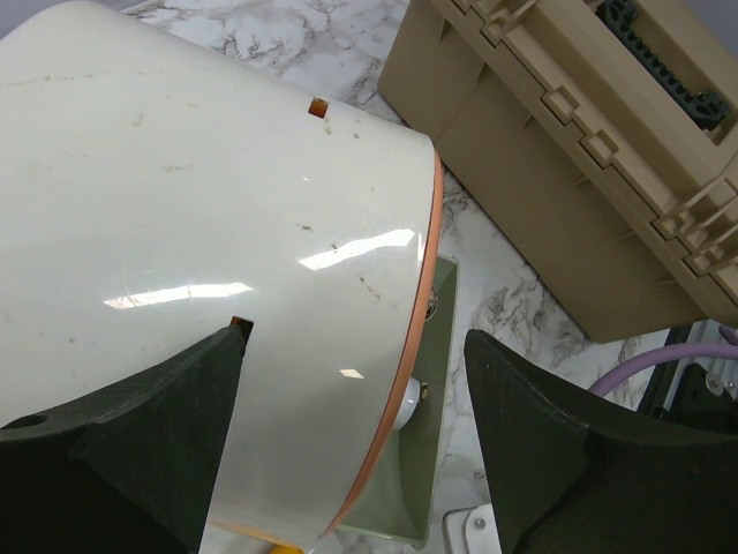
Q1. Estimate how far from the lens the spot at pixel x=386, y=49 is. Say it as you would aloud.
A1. Fifty-nine centimetres.

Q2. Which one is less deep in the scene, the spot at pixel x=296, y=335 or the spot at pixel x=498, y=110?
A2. The spot at pixel x=296, y=335.

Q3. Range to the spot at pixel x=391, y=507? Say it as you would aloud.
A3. Thirty-two centimetres.

